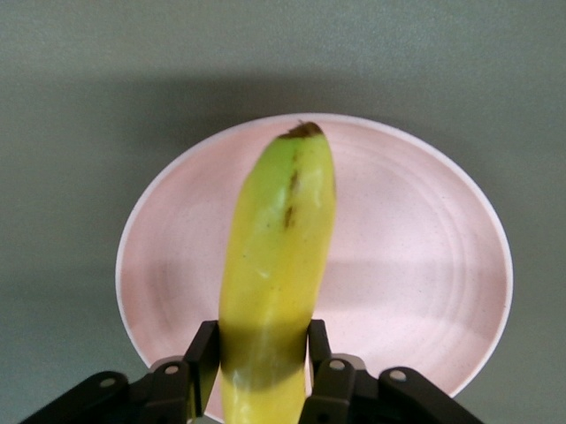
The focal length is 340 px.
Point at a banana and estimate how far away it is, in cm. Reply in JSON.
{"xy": [286, 207], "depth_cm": 11.8}
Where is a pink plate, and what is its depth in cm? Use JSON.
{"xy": [416, 291], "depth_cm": 18.7}
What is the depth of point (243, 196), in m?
0.13
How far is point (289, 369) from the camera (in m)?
0.14
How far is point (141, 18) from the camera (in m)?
0.15
